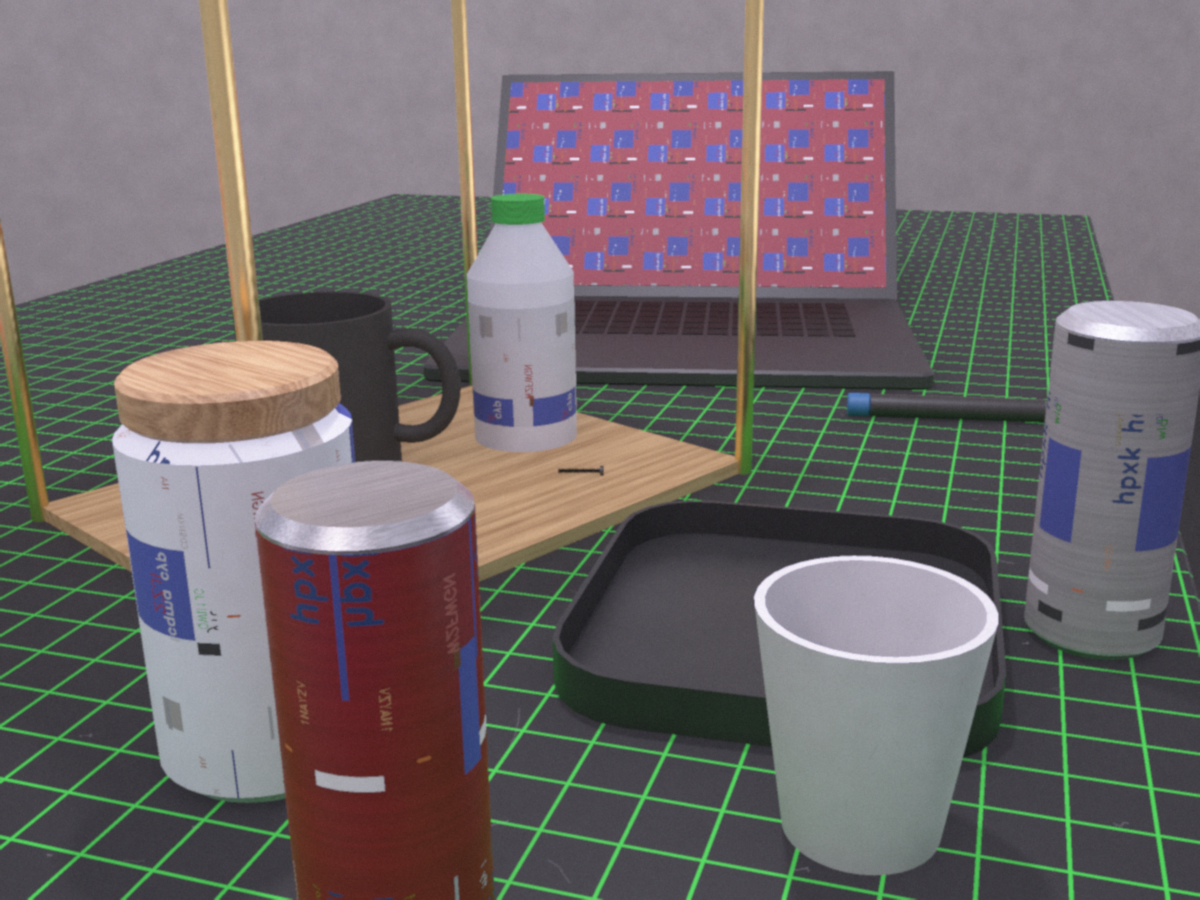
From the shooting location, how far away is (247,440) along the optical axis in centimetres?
37.4

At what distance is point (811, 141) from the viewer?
3.639 ft

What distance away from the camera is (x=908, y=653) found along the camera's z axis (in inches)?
15.86

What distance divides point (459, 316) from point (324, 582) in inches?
31.75

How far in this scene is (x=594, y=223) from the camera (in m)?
1.109

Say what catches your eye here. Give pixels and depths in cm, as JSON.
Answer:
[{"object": "jar", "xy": [203, 542], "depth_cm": 37.7}, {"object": "can", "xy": [1112, 476], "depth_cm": 46.8}]

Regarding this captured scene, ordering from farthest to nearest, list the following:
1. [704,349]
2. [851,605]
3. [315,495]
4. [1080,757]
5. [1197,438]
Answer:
[1197,438]
[704,349]
[1080,757]
[851,605]
[315,495]

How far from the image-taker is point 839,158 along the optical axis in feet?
3.617

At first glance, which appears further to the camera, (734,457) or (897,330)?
(897,330)

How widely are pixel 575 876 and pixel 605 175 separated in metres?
0.832

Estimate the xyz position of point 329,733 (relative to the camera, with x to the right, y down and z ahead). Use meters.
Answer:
(-0.065, 0.068, 0.300)

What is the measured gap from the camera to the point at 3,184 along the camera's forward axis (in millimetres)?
3047

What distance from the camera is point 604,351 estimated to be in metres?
0.912

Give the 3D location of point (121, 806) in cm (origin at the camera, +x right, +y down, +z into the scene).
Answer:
(-15.7, 11.7, 41.3)

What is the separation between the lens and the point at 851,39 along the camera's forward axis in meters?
3.360

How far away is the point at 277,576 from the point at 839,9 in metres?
3.338

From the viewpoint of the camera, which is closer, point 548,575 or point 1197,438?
point 548,575

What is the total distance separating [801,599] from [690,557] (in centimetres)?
18.9
